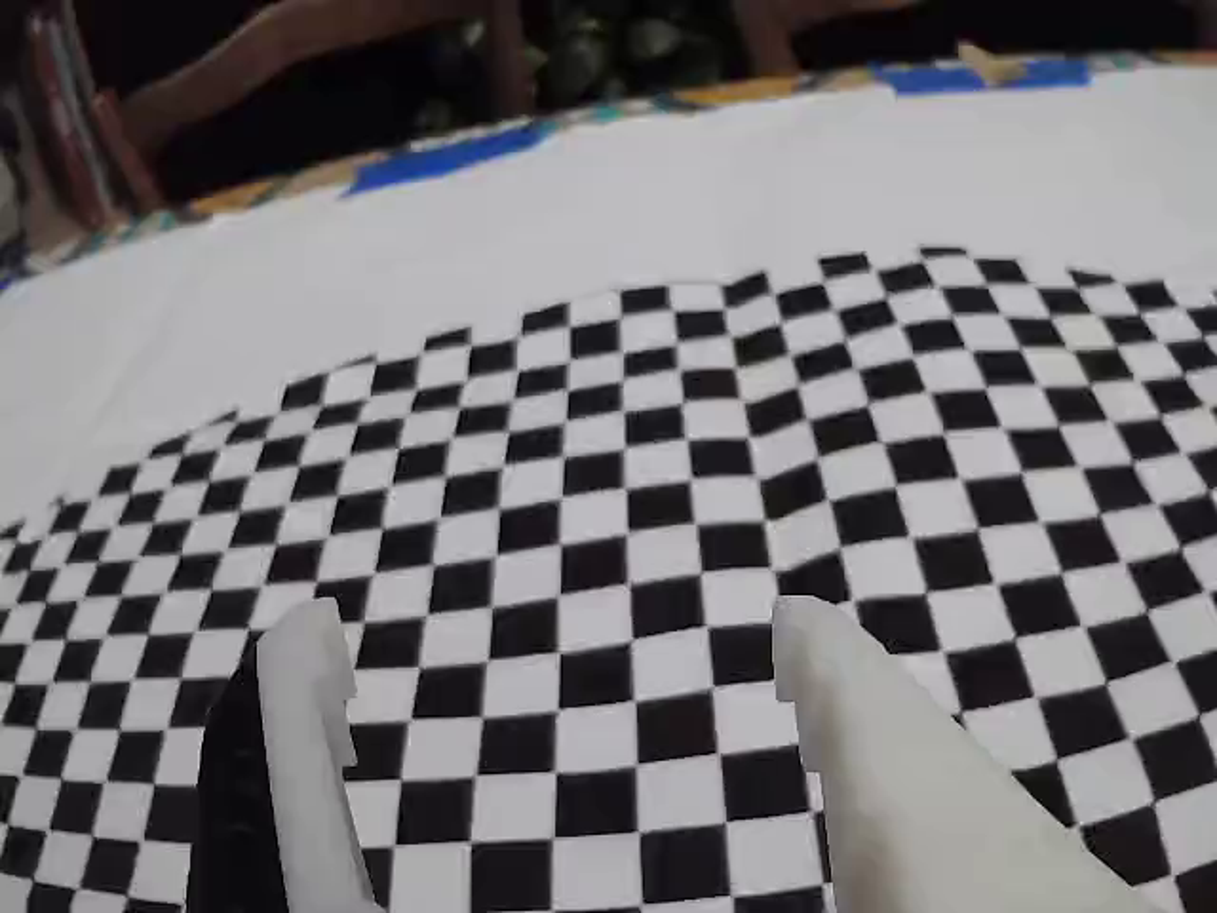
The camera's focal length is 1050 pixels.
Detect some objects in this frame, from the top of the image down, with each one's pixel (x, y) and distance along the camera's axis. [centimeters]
1. blue tape: [1056, 73]; 57.3 cm
2. wooden chair: [135, 128]; 66.6 cm
3. blue tape: [442, 160]; 57.2 cm
4. black and white checkered sheet: [556, 550]; 30.7 cm

